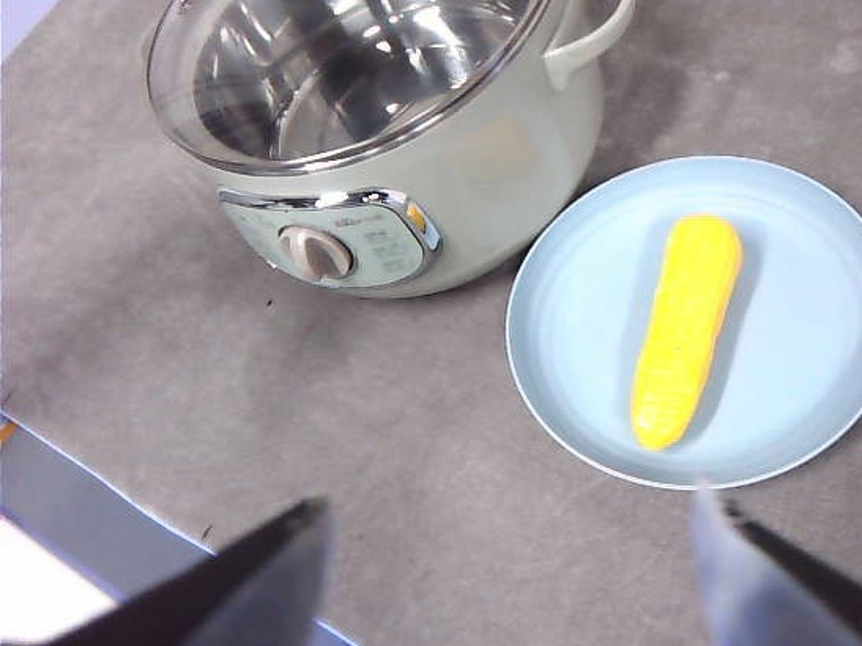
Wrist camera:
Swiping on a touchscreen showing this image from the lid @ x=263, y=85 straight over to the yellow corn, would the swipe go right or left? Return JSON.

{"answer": "right"}

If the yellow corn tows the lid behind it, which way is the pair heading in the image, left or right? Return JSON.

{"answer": "right"}

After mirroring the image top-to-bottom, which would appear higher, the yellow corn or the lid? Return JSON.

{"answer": "the yellow corn"}

